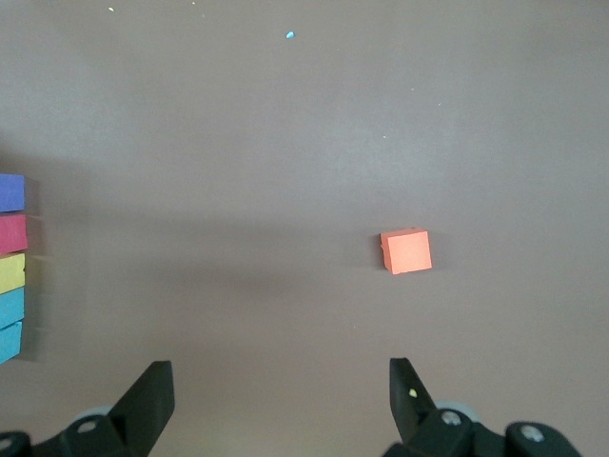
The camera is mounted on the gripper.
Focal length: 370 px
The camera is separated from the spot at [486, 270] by 62.4 centimetres.
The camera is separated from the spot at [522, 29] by 57.2 centimetres.
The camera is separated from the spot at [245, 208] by 62.0 centimetres.
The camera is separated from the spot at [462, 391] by 65.3 centimetres.
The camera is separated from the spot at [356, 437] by 67.0 centimetres.
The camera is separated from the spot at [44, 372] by 66.7 centimetres.
